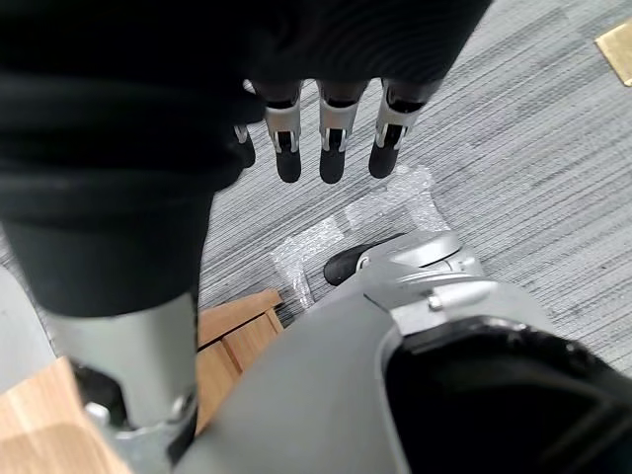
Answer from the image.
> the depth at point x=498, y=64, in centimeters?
about 56.9 cm
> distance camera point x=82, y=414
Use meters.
about 0.200 m
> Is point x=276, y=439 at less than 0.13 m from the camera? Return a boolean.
true
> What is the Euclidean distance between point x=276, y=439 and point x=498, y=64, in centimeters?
about 73.6 cm
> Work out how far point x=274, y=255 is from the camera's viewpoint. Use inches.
about 25.0 in
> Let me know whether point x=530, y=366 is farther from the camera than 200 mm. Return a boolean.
false
